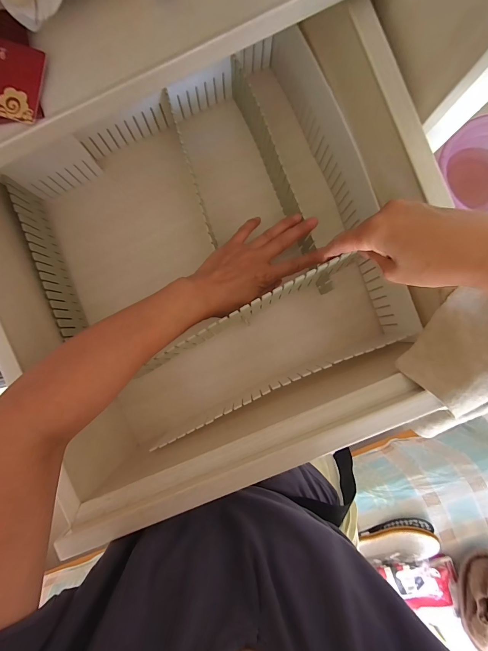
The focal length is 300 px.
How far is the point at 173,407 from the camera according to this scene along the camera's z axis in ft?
1.43

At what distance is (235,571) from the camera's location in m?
0.23

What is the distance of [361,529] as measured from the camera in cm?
73.9

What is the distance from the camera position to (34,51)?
24.0 cm

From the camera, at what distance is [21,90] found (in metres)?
0.24

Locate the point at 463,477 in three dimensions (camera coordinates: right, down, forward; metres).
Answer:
(0.526, 0.375, 0.741)

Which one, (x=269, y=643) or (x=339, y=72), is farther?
(x=339, y=72)

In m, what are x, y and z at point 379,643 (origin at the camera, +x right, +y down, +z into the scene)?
(0.082, 0.198, 0.177)

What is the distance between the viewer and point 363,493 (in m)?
0.76

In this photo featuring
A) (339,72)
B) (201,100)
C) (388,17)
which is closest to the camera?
(388,17)

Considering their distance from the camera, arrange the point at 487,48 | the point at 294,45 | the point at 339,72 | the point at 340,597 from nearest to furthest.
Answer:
the point at 340,597
the point at 487,48
the point at 339,72
the point at 294,45

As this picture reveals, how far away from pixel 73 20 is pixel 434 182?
1.048ft

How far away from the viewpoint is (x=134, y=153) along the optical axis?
454 millimetres

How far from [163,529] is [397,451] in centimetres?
77.9

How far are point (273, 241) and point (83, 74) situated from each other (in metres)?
0.23

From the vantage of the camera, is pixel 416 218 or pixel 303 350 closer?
pixel 416 218

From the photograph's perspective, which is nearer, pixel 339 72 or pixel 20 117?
pixel 20 117

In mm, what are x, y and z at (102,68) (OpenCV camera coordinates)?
(-120, -211, 260)

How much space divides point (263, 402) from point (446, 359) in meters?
0.20

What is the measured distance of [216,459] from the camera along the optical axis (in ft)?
0.90

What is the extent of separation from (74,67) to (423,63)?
0.948 ft

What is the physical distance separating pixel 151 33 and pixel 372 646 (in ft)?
1.55

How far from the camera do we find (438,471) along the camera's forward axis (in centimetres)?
74.8
